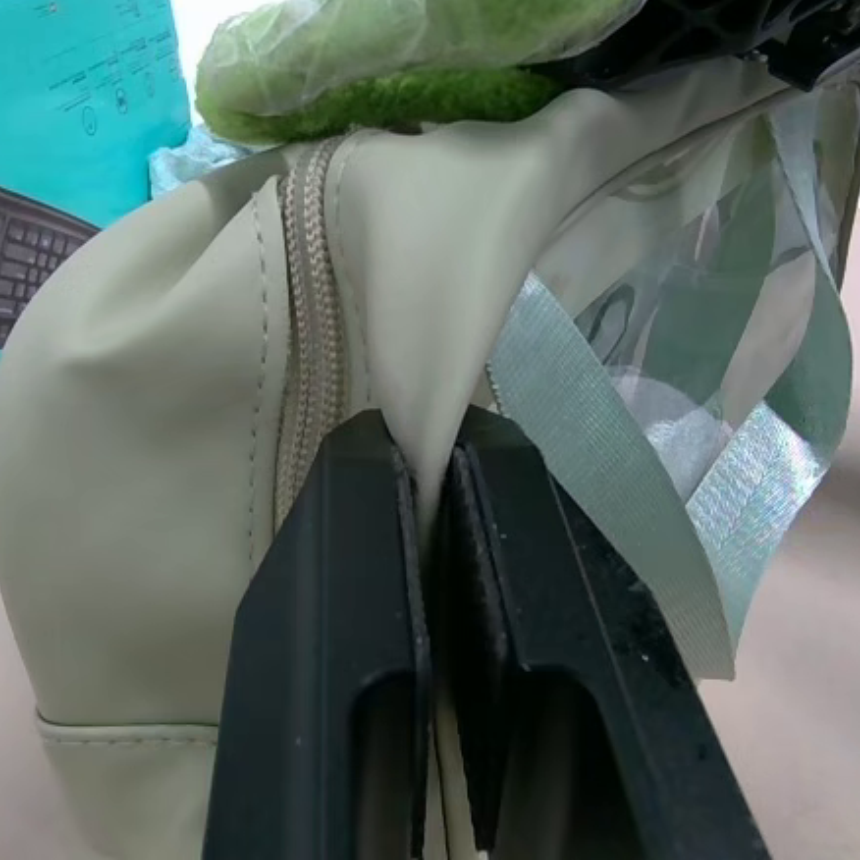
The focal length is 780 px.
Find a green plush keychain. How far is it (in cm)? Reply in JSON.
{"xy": [419, 36], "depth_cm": 9.1}
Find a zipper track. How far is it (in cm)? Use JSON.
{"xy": [315, 407], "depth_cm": 10.2}
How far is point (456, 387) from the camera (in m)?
0.084
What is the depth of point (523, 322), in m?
0.105
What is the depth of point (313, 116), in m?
0.109
